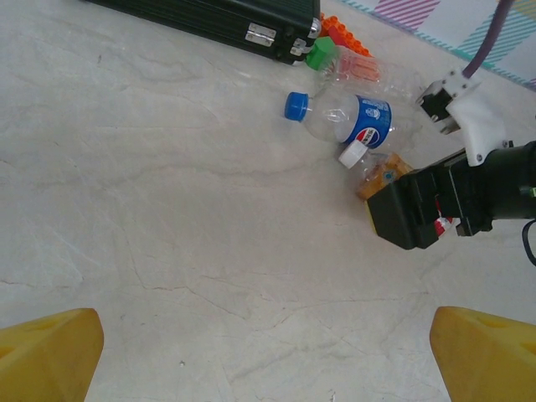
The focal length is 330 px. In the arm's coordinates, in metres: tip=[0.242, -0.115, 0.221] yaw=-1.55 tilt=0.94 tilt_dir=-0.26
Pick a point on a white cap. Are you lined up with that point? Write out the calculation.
White cap: pixel (356, 150)
Where the gripper would land, going straight down: (177, 344)
Error right in the image ≈ 0.166 m
Error up in the image ≈ 0.195 m
Image right, in the arm's axes = (cos(yaw), sin(yaw)) = (cos(-1.55), sin(-1.55)) = (0.021, -1.000)
Image up, in the arm's axes = (-sin(yaw), cos(yaw)) = (1.000, 0.021)
Move = error right × image right + error up × image up = 0.166 × (0.021, -1.000) + 0.195 × (1.000, 0.021) = (0.198, -0.162) m
Target = tip + move = (0.242, -0.115) + (0.198, -0.162) = (0.440, -0.277) m
Distance to move = √(0.198² + (-0.162)²) = 0.256 m
Lined up (within 0.02 m)? 0.256 ≥ 0.02, so no
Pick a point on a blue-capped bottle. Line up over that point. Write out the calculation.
Blue-capped bottle: pixel (337, 116)
Where the gripper would land, going straight down: (177, 344)
Error right in the image ≈ 0.140 m
Error up in the image ≈ 0.225 m
Image right, in the arm's axes = (cos(yaw), sin(yaw)) = (cos(-1.55), sin(-1.55)) = (0.021, -1.000)
Image up, in the arm's axes = (-sin(yaw), cos(yaw)) = (1.000, 0.021)
Move = error right × image right + error up × image up = 0.140 × (0.021, -1.000) + 0.225 × (1.000, 0.021) = (0.228, -0.135) m
Target = tip + move = (0.242, -0.115) + (0.228, -0.135) = (0.470, -0.250) m
Distance to move = √(0.228² + (-0.135)²) = 0.265 m
Already lined up (within 0.02 m)? 0.265 ≥ 0.02, so no
